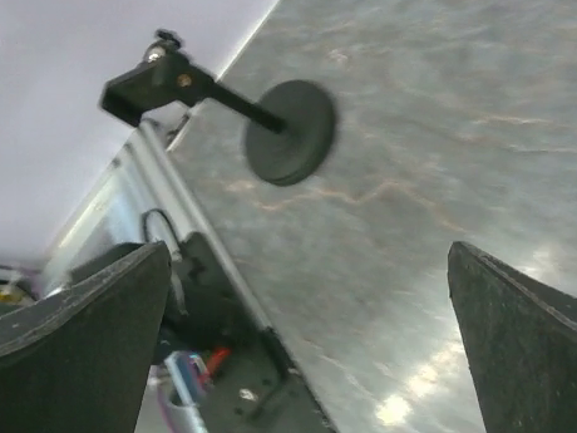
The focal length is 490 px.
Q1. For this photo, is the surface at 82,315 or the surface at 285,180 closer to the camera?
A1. Should be the surface at 82,315.

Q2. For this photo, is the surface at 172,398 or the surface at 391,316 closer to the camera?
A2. Should be the surface at 391,316.

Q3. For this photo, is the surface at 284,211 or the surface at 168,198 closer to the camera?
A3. Should be the surface at 284,211.

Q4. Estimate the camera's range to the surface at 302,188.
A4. Its depth is about 18.9 inches.

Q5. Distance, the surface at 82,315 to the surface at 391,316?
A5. About 12.9 inches apart.

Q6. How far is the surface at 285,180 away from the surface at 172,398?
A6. Roughly 9.9 inches.

